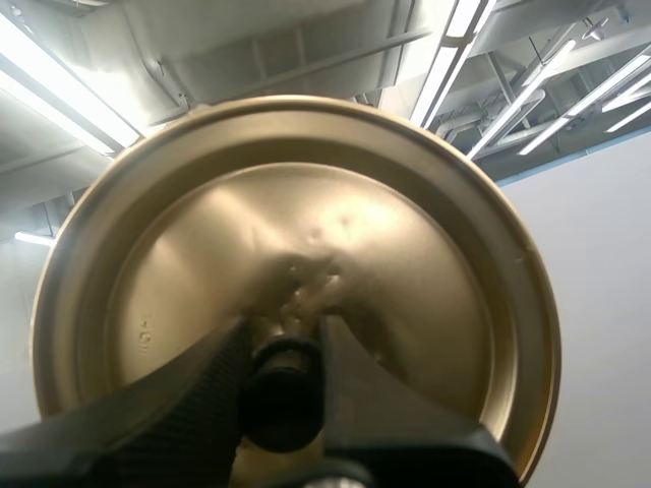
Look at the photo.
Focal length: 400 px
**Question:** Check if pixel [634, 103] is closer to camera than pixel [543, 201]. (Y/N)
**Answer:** N

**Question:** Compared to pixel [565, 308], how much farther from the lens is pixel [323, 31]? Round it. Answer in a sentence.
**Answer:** The depth of pixel [323, 31] minus the depth of pixel [565, 308] comes out to 1.35 meters.

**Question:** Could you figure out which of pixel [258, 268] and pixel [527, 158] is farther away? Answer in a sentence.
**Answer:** Depth comparison of pixel [258, 268] and pixel [527, 158]: the farther is pixel [527, 158].

